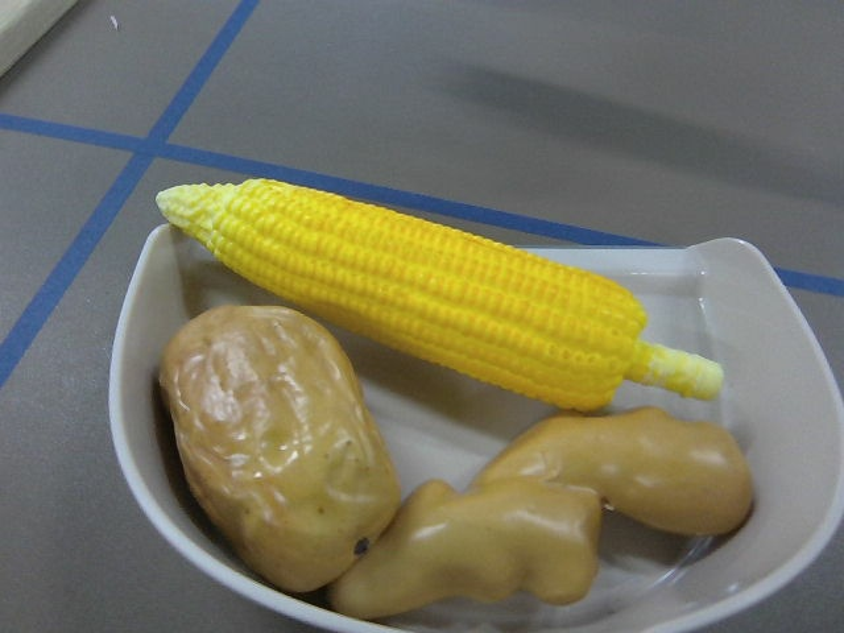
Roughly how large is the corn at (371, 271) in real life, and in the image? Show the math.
Actual span: about 21.4 cm
Edge pixels: (158, 202), (719, 386)
Span in pixels = sqrt((719 - 158)^2 + (386 - 202)^2) = 590 px
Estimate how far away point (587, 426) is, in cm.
19.7
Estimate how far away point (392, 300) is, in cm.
20.1
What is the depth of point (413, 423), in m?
0.223
